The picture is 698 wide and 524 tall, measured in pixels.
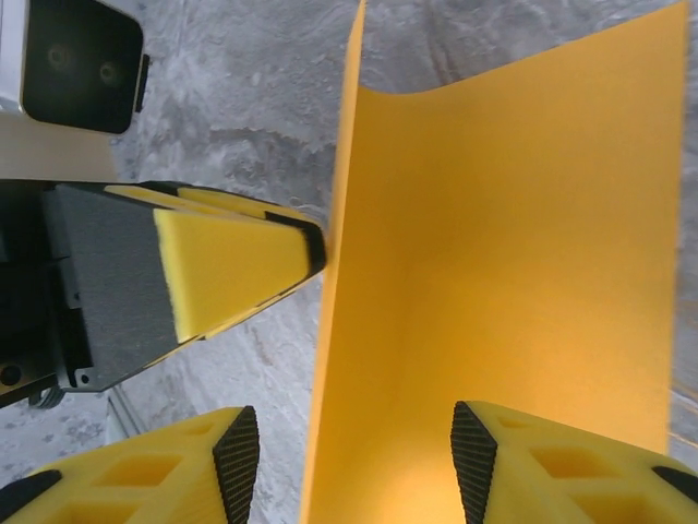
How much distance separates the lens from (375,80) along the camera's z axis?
8.34 inches

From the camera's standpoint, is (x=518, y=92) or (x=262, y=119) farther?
(x=262, y=119)

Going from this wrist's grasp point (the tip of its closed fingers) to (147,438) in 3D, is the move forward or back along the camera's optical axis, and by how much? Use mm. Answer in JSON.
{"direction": "back", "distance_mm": 19}

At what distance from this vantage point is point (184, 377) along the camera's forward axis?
41.1 centimetres

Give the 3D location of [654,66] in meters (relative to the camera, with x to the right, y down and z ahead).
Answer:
(0.087, -0.056, 0.120)

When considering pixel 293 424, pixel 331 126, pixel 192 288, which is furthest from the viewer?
pixel 293 424

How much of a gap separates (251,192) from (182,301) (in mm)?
216

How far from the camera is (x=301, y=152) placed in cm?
26.2

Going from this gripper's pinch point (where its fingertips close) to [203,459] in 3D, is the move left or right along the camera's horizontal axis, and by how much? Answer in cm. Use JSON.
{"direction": "left", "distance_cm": 2.4}

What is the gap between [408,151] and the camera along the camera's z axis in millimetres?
193

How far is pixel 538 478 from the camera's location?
60 mm

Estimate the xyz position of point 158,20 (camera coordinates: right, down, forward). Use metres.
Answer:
(-0.240, -0.303, 0.528)

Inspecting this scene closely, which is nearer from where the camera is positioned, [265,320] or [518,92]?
[518,92]

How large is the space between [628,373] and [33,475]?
0.464ft

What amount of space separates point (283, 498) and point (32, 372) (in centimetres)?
18.7

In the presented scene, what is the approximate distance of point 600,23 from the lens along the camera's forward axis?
132 mm

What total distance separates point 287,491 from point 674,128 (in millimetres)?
266

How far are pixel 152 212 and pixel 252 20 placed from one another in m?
0.276

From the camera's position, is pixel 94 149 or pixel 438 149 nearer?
pixel 94 149

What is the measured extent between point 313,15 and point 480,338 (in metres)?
0.215

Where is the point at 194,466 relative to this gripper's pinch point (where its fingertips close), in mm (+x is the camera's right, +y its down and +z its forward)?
(-25, -4, -28)

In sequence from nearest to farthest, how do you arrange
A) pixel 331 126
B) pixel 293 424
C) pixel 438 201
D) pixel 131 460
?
pixel 131 460 → pixel 438 201 → pixel 331 126 → pixel 293 424

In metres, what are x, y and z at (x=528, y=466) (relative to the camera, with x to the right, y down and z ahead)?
(0.027, 0.031, 0.064)

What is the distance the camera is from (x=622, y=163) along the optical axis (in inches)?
4.94

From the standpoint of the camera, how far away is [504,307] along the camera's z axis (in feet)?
0.504

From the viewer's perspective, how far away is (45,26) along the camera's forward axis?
128 mm

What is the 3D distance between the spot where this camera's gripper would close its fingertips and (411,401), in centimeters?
10.0
